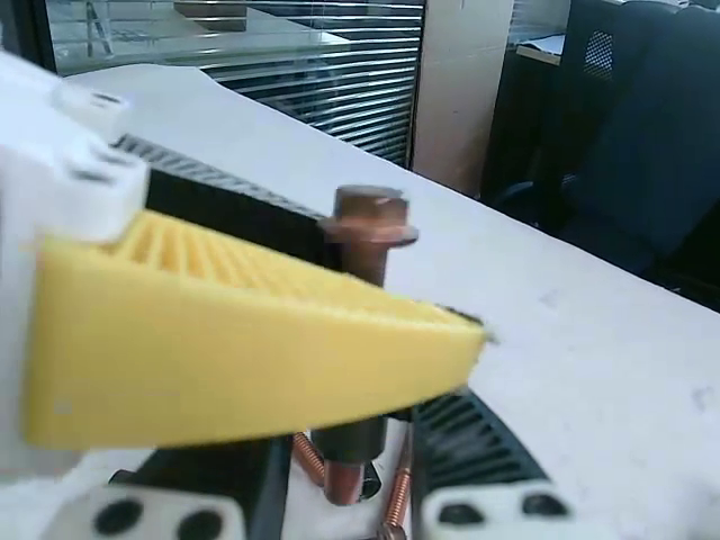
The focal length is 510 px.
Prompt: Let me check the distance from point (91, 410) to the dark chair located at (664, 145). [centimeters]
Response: approx 54.2 centimeters

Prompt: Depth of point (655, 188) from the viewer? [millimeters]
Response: Maybe 502 millimeters.

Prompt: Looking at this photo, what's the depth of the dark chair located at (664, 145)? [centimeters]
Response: It's roughly 48.1 centimeters from the lens.

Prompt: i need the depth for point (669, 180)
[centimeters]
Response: About 49.1 centimeters from the camera.

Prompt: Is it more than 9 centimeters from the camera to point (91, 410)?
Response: no

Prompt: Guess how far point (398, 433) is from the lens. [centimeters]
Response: Its depth is about 26.2 centimeters.

